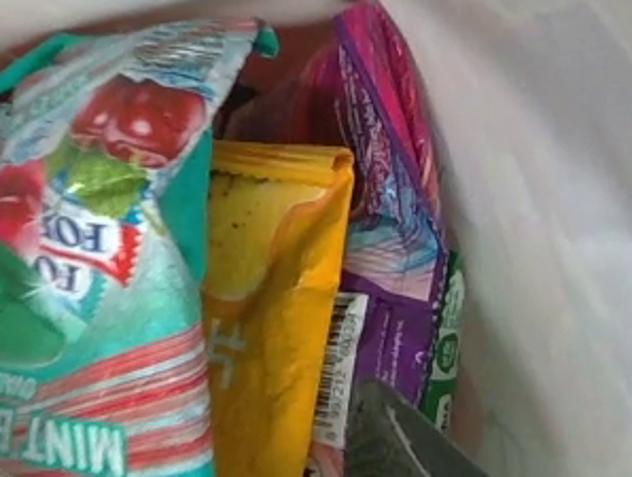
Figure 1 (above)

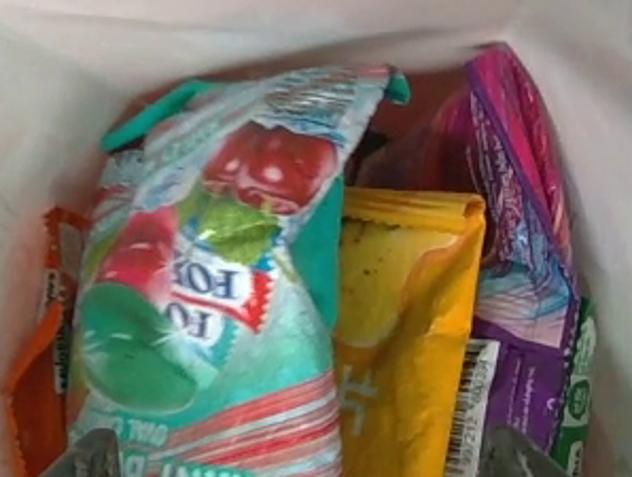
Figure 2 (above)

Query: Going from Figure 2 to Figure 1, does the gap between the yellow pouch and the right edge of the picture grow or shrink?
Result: Grow.
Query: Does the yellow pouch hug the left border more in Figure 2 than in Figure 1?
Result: No.
